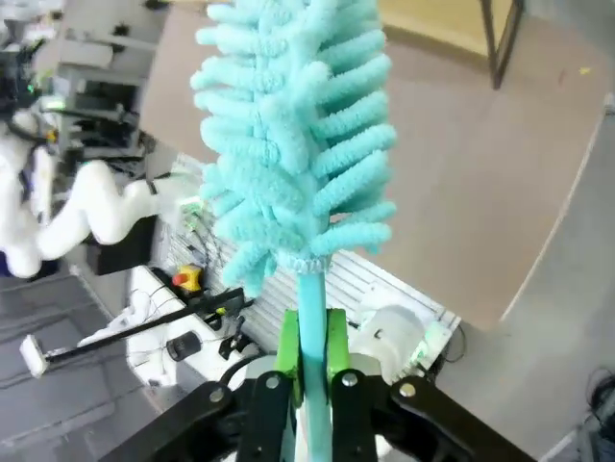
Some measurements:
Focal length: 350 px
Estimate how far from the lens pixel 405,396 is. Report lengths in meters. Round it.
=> Somewhere near 0.09m.
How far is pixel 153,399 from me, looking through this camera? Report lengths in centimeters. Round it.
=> Maybe 102cm.
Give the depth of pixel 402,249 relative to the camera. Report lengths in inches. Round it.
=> Somewhere near 26in.
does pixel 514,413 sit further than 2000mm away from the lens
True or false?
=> False
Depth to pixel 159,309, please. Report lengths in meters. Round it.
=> It's about 1.18m away.
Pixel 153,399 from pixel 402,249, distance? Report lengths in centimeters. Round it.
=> Around 95cm.
